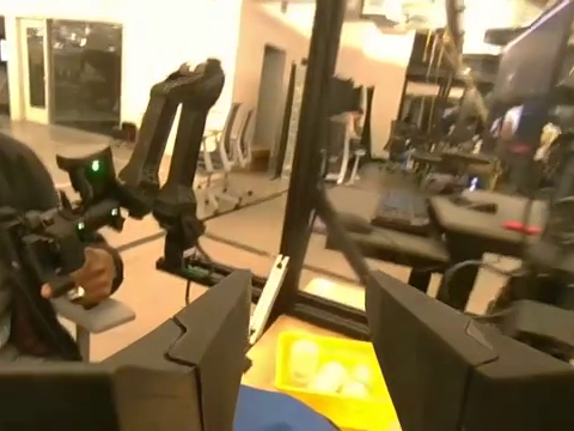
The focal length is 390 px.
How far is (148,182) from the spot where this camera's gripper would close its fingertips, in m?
0.512

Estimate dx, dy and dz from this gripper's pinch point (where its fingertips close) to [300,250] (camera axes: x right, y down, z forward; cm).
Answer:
(1.4, 3.9, 53.8)

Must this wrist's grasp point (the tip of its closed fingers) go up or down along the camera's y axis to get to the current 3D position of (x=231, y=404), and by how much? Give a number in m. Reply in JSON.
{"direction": "down", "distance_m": 0.023}

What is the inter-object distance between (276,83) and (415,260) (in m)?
3.835

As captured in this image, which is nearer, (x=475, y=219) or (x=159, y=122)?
(x=159, y=122)

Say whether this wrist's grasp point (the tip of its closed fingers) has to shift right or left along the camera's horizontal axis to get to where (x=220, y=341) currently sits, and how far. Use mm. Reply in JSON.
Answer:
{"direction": "left", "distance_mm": 21}

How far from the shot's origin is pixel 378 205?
1.172 metres

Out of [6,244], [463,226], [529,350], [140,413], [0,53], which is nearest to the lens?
[140,413]

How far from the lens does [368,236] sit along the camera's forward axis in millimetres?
973

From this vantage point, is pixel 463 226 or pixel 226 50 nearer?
pixel 463 226

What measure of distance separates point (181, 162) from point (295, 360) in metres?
0.356

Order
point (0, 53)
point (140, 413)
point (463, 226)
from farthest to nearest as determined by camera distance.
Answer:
point (0, 53), point (463, 226), point (140, 413)

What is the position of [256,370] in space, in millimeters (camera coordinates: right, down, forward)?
(-42, 211, 528)

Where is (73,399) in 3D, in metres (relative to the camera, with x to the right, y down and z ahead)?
(-0.019, 0.017, 0.035)

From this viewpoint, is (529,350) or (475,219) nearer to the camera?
(529,350)

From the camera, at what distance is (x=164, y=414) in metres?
0.049

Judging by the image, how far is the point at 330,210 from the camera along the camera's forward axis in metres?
0.617

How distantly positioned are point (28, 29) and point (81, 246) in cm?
444.8

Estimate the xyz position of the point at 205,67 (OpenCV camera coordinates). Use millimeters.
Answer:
(-121, -217, 571)

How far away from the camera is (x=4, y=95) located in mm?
3909

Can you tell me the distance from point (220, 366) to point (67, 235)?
0.496 m

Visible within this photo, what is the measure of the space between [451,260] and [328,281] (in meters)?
0.314

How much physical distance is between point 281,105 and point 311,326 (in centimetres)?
408.5

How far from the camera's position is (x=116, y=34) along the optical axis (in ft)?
12.678

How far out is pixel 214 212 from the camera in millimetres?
3390

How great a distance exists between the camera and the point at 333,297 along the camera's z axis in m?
0.738

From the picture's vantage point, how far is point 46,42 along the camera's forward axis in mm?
3856
